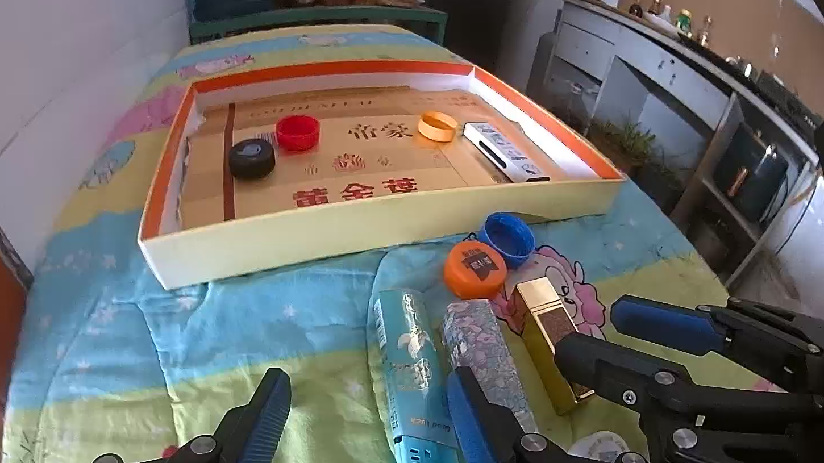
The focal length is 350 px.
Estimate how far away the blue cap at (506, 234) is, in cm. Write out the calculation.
Actual size ≈ 3.1 cm
Endpoints: (486, 217), (530, 256)
Size in the image = √((530 - 486)² + (256 - 217)²) = 59 px
Distance = focal length × actual size / size in the image = 350 × 3.1 / 59 = 18.4 cm
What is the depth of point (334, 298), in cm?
15.6
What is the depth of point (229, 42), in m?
0.516
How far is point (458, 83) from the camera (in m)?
0.335
